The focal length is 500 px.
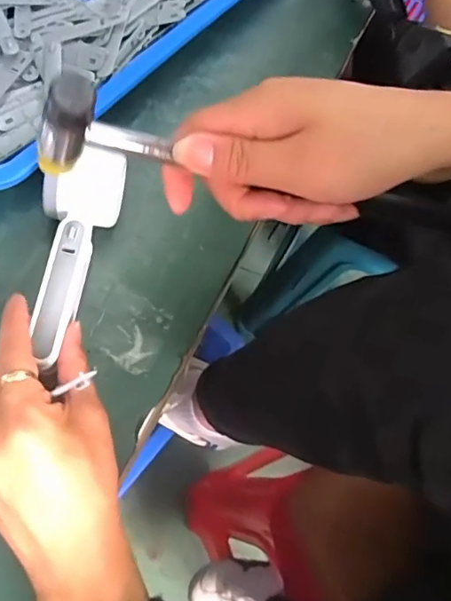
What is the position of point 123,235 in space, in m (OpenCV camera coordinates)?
(-0.081, -0.051, 0.372)

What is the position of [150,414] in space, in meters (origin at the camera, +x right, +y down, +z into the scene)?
(-0.055, 0.073, 0.339)

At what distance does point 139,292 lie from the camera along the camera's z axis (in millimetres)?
366

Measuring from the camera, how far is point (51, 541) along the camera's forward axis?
9.90 inches

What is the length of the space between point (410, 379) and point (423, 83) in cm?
17.4

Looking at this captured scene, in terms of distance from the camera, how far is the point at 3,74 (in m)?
0.39

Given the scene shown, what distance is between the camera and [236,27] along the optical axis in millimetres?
483

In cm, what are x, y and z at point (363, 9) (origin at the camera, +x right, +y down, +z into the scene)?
(13.4, -30.4, 53.4)

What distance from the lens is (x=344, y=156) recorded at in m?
0.24

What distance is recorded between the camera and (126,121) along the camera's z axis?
423 mm

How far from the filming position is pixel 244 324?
1176 mm

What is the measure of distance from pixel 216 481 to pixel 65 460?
76.2 centimetres

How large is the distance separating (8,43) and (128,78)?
110 mm

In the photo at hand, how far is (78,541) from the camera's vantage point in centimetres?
25.4

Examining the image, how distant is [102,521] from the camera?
26.1 cm
